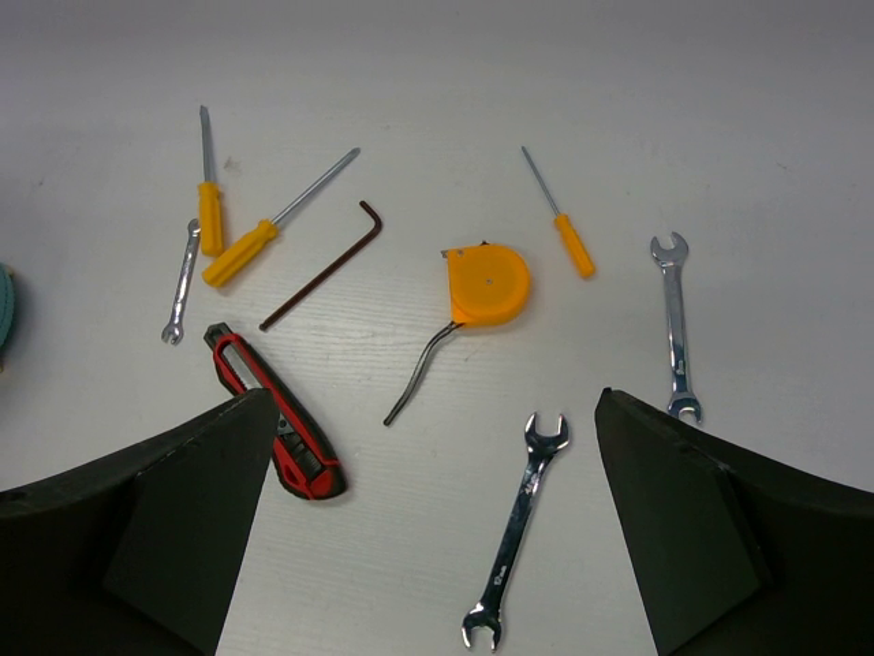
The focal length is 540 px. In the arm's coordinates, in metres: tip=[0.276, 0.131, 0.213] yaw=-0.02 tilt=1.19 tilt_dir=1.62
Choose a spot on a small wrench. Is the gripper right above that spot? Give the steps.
Small wrench: pixel (544, 447)
Where the gripper would land: (490, 464)
Error right in the image ≈ 0.035 m
Error up in the image ≈ 0.010 m
Image right, in the arm's axes = (cos(yaw), sin(yaw)) = (cos(-0.02), sin(-0.02)) = (1.000, -0.020)
Image up, in the arm's axes = (-sin(yaw), cos(yaw)) = (0.020, 1.000)
Move = error right * image right + error up * image up = 0.035 * (1.000, -0.020) + 0.010 * (0.020, 1.000) = (0.035, 0.009) m
New position = tip + move = (0.276, 0.131) + (0.035, 0.009) = (0.311, 0.140) m
Distance to move = sqrt(0.035^2 + 0.009^2) = 0.036 m
Lined up (within 0.02 m)? 0.036 >= 0.02, so no
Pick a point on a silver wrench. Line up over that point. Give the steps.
Silver wrench: pixel (171, 334)
Where the gripper would land: (490, 464)
Error right in the image ≈ -0.245 m
Error up in the image ≈ 0.101 m
Image right, in the arm's axes = (cos(yaw), sin(yaw)) = (cos(-0.02), sin(-0.02)) = (1.000, -0.020)
Image up, in the arm's axes = (-sin(yaw), cos(yaw)) = (0.020, 1.000)
Move = error right * image right + error up * image up = -0.245 * (1.000, -0.020) + 0.101 * (0.020, 1.000) = (-0.243, 0.106) m
New position = tip + move = (0.276, 0.131) + (-0.243, 0.106) = (0.033, 0.237) m
Distance to move = sqrt((-0.243)^2 + 0.106^2) = 0.265 m
Lined up before moving (within 0.02 m)? 0.265 >= 0.02, so no
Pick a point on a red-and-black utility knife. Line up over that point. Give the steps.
Red-and-black utility knife: pixel (305, 458)
Where the gripper would land: (490, 464)
Error right in the image ≈ -0.119 m
Error up in the image ≈ 0.004 m
Image right, in the arm's axes = (cos(yaw), sin(yaw)) = (cos(-0.02), sin(-0.02)) = (1.000, -0.020)
Image up, in the arm's axes = (-sin(yaw), cos(yaw)) = (0.020, 1.000)
Move = error right * image right + error up * image up = -0.119 * (1.000, -0.020) + 0.004 * (0.020, 1.000) = (-0.119, 0.006) m
New position = tip + move = (0.276, 0.131) + (-0.119, 0.006) = (0.157, 0.137) m
Distance to move = sqrt((-0.119)^2 + 0.006^2) = 0.119 m
Lined up before moving (within 0.02 m)? 0.119 >= 0.02, so no
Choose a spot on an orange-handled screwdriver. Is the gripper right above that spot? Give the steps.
Orange-handled screwdriver: pixel (247, 246)
Where the gripper would land: (490, 464)
Error right in the image ≈ -0.181 m
Error up in the image ≈ 0.165 m
Image right, in the arm's axes = (cos(yaw), sin(yaw)) = (cos(-0.02), sin(-0.02)) = (1.000, -0.020)
Image up, in the arm's axes = (-sin(yaw), cos(yaw)) = (0.020, 1.000)
Move = error right * image right + error up * image up = -0.181 * (1.000, -0.020) + 0.165 * (0.020, 1.000) = (-0.178, 0.169) m
New position = tip + move = (0.276, 0.131) + (-0.178, 0.169) = (0.098, 0.300) m
Distance to move = sqrt((-0.178)^2 + 0.169^2) = 0.245 m
Lined up (within 0.02 m)? 0.245 >= 0.02, so no
